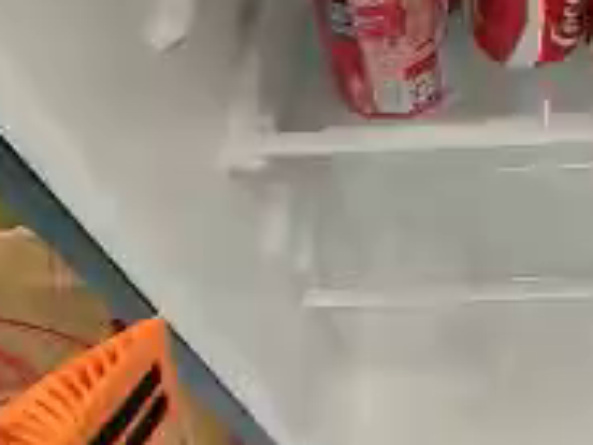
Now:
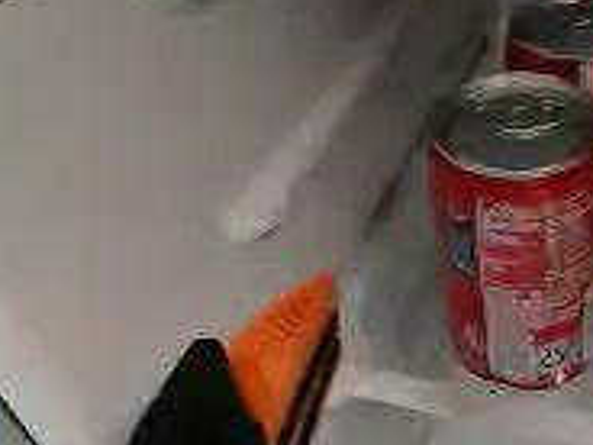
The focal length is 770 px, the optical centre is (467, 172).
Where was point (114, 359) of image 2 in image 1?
[112, 142]
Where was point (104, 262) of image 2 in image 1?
[87, 71]
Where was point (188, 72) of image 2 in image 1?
out of view
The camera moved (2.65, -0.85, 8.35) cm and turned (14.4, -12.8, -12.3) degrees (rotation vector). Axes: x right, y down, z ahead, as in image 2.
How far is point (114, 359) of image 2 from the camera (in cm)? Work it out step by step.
Same point in image 1: (112, 142)
Lens distortion: small
Without the rotation = (112, 142) rotated by (-14.4, 12.8, 12.3) degrees = (294, 279)
Parallax in x = 294 - 114 = 180 px
Pixels from centre = 294 - 467 = -173 px
Depth = (focal length * move right - pixels from centre * move ahead) / parallax = (770 * 2.65 - (-173) * 8.35) / 180 = (2040.5 - (-1444.55)) / 180 = 3485.05 / 180 = 19.4 cm
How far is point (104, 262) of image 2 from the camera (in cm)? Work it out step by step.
Same point in image 1: (87, 71)
Lens distortion: small
Without the rotation = (87, 71) rotated by (-14.4, 12.8, 12.3) degrees = (292, 211)
Parallax in x = 292 - 104 = 188 px
Pixels from centre = 292 - 467 = -175 px
Depth = (focal length * move right - pixels from centre * move ahead) / parallax = (770 * 2.65 - (-175) * 8.35) / 188 = (2040.5 - (-1461.25)) / 188 = 3501.75 / 188 = 18.6 cm
